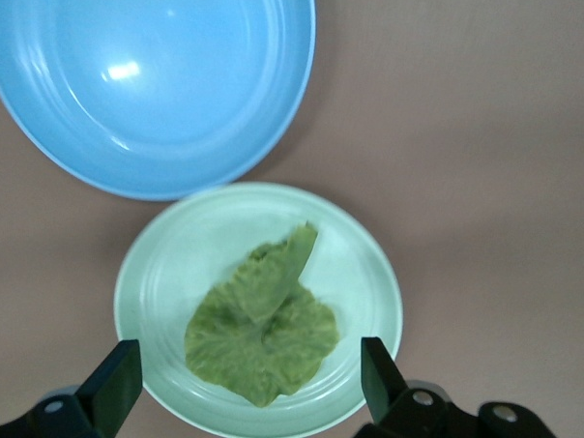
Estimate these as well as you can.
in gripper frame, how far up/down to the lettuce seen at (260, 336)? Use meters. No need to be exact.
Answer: down 0.05 m
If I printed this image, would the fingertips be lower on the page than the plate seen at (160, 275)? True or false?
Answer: true
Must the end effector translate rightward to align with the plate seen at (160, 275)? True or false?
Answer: false
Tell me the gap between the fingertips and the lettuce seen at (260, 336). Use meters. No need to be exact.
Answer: 0.11 m
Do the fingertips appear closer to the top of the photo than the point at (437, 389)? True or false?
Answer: true
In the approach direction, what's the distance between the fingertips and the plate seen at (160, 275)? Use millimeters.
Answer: 112 mm
